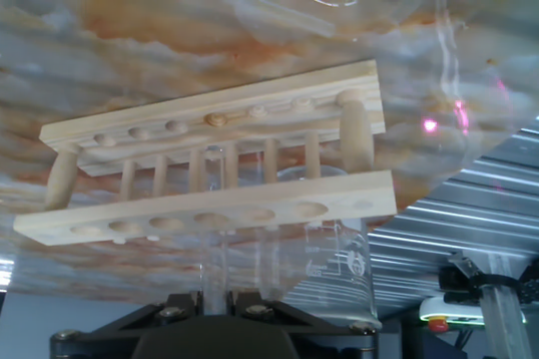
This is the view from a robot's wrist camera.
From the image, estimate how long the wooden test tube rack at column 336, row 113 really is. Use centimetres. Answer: That's around 21.7 centimetres.
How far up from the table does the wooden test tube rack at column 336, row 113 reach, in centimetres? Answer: It stands 8.9 centimetres high.
